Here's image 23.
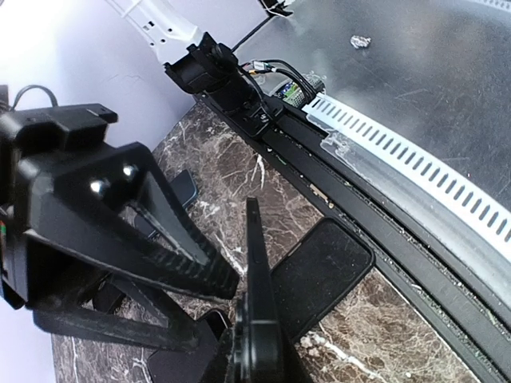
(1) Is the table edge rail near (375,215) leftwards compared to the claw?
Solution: no
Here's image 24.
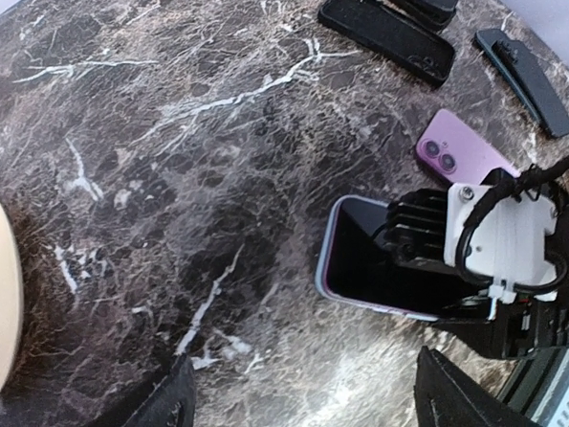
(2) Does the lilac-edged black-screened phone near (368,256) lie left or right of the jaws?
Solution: It's right for the lilac-edged black-screened phone near (368,256).
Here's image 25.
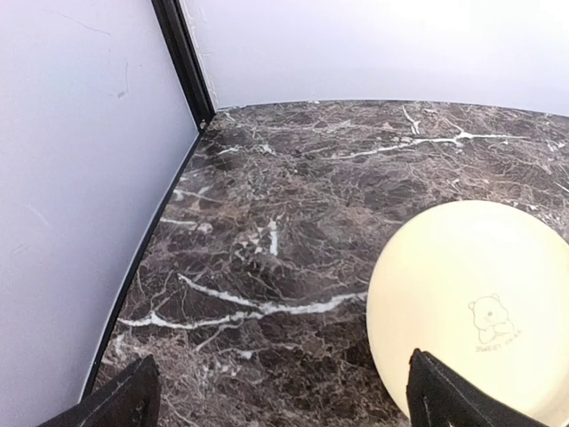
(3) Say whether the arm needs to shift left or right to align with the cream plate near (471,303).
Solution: Looks like right.
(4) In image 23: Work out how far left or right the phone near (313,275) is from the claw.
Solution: I'd say 6.1 cm to the right.
